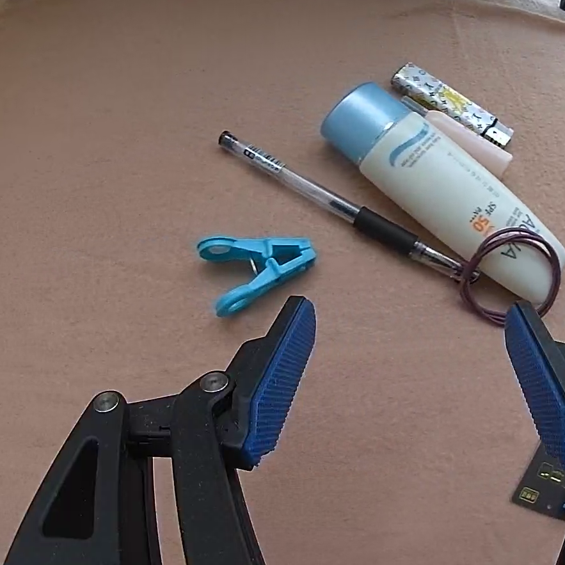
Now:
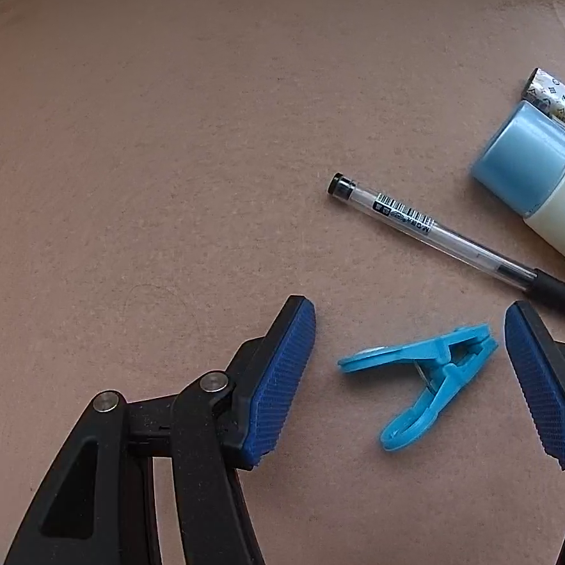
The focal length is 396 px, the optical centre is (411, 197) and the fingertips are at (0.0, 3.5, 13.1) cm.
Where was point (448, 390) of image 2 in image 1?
[266, 277]
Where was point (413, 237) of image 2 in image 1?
[270, 175]
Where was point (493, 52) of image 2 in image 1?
[373, 51]
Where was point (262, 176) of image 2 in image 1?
[176, 132]
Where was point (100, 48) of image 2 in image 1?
[88, 46]
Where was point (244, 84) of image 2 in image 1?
[178, 73]
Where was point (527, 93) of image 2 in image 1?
[393, 81]
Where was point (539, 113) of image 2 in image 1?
[381, 91]
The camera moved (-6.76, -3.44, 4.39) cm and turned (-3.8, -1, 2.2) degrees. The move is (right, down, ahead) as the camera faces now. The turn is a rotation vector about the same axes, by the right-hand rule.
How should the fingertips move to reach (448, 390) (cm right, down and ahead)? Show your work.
Match in image 1: (266, 277)
Lens distortion: too large to triangulate
Depth ≈ 11.0 cm
Right of the camera ≈ 1.1 cm
Down from the camera ≈ 5.9 cm
From the fingertips = (right, down, depth) − fingertips = (1.1, 5.9, 11.0) − (0.0, 3.5, 13.1) = (1.1, 2.4, -2.1) cm
Between the fingers? maybe
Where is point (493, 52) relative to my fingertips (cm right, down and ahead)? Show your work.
Match in image 1: (373, 51)
Lens distortion: small
Corrected for the turn = (373, 51) rotated by (3.8, 1, -2.2) degrees = (373, 22)
Shift in x = 373 − 493 = -120 px
Pixels from centre = 373 − 411 = -38 px
Depth = (focal length × move right − pixels from centre × move ahead) ÷ shift = (396 × (-6.76) − (-38) × 4.39) ÷ (-120) = (-2676.96 − (-166.82)) ÷ (-120) = -2510.14 ÷ (-120) = 20.9 cm
Right of the camera ≈ 4.6 cm
Down from the camera ≈ -8.1 cm
From the fingertips = (right, down, depth) − fingertips = (4.6, -8.1, 20.9) − (0.0, 3.5, 13.1) = (4.6, -11.6, 7.8) cm
Between the fingers? no
